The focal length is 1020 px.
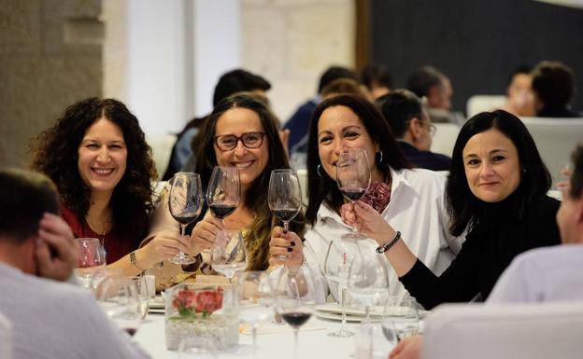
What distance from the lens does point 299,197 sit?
135 inches

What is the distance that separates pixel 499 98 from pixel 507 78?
1.16m

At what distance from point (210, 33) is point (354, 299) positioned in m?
6.84

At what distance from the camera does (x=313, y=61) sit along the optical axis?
10062 mm

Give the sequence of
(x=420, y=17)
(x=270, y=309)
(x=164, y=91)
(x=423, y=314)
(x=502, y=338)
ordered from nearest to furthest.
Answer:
(x=502, y=338), (x=270, y=309), (x=423, y=314), (x=164, y=91), (x=420, y=17)

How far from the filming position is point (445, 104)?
887 cm

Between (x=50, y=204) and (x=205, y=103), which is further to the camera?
(x=205, y=103)

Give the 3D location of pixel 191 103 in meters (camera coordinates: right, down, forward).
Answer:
(-0.90, -0.68, 9.12)

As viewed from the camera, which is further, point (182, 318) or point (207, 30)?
point (207, 30)

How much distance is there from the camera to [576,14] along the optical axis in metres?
11.4

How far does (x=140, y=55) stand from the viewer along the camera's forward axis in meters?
7.84

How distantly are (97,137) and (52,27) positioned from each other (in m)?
2.59

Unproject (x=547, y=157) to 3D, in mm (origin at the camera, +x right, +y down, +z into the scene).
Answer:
(1531, -134, 6090)

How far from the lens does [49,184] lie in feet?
6.86

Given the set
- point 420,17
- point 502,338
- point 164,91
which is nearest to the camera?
point 502,338

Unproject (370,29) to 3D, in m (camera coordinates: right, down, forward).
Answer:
(0.83, -1.58, 10.73)

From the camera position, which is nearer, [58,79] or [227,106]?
[227,106]

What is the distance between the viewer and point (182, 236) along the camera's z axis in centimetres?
337

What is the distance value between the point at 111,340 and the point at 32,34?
14.9 ft

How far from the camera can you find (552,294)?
1.95 m

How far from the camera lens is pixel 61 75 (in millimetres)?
6285

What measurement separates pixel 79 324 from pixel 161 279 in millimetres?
1568

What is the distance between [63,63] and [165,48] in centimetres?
233
